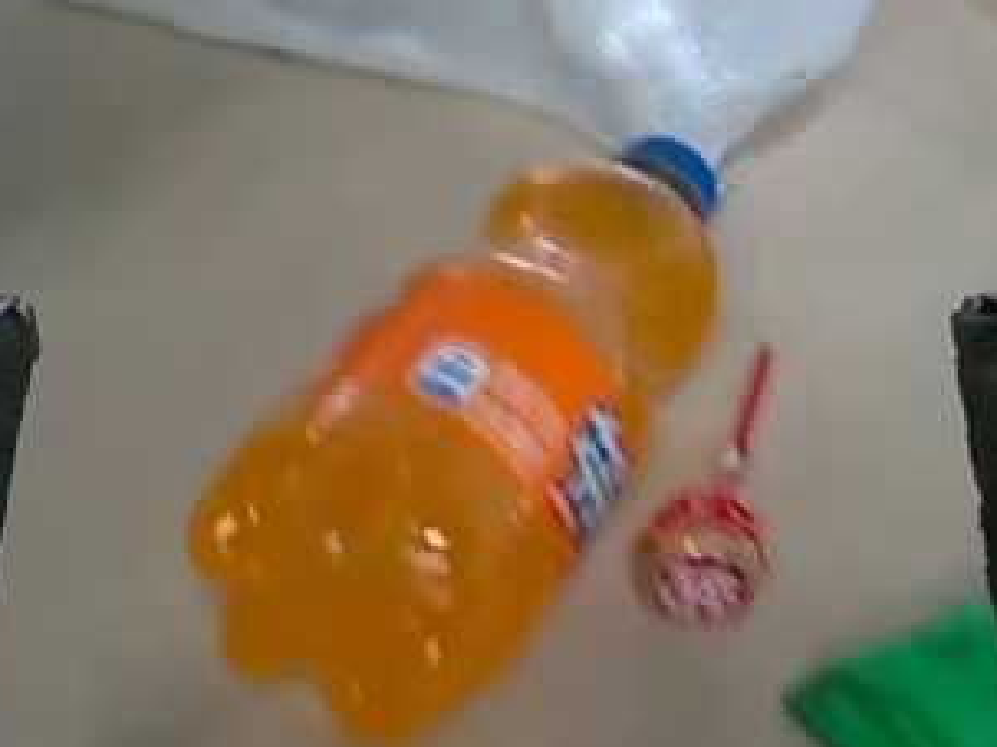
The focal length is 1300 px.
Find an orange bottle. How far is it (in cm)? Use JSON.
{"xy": [389, 534], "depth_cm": 21.3}
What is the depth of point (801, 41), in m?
0.376
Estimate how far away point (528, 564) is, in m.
0.219
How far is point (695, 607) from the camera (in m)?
0.252
